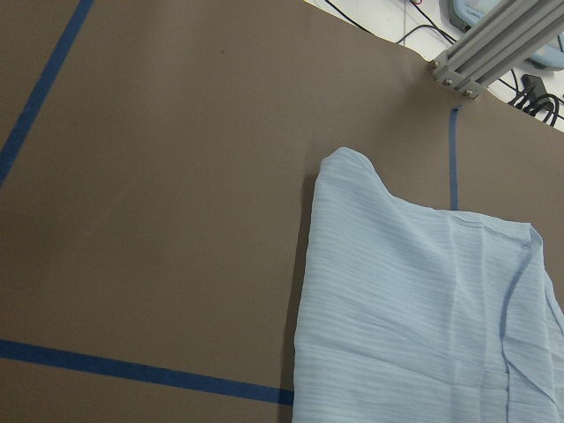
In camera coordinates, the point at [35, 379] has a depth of 10 in.
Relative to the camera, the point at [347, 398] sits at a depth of 12 in.
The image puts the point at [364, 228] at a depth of 14 in.
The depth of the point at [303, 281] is 13 in.
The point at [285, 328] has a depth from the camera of 12 in.
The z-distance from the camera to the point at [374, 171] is 15 in.
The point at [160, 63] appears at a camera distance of 14 in.
